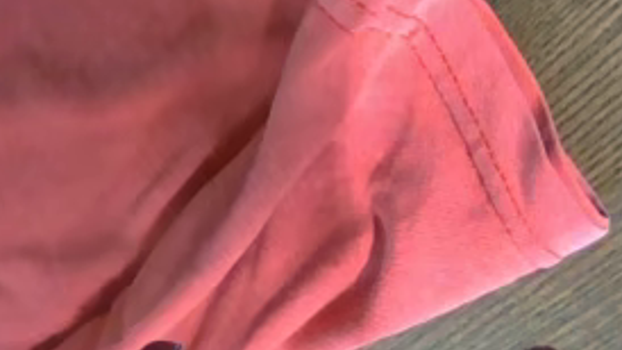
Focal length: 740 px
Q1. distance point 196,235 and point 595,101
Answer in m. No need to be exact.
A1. 0.12 m.

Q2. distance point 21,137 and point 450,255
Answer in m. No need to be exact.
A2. 0.15 m.

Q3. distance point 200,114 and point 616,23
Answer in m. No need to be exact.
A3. 0.12 m.

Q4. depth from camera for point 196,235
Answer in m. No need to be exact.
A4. 0.23 m.

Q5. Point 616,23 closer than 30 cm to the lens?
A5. Yes.

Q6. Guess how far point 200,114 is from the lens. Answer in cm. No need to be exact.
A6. 22 cm.

